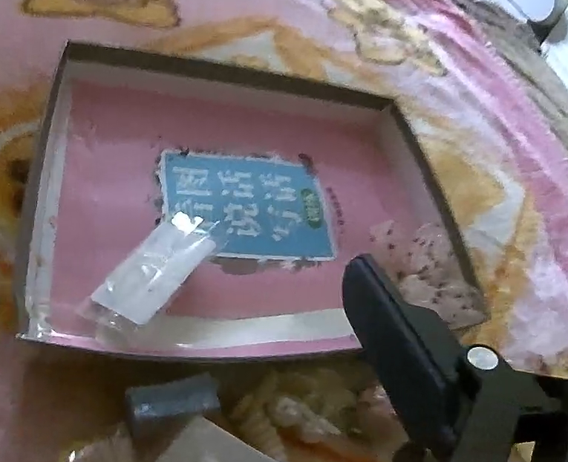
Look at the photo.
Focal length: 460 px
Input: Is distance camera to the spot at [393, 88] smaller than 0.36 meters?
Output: no
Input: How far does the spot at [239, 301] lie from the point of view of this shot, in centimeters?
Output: 27.6 centimeters
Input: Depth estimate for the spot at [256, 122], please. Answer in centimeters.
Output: 37.0 centimeters
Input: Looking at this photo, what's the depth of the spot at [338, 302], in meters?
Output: 0.309 meters
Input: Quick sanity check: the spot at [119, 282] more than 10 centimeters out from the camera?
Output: yes
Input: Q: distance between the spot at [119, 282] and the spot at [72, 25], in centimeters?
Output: 25.6 centimeters
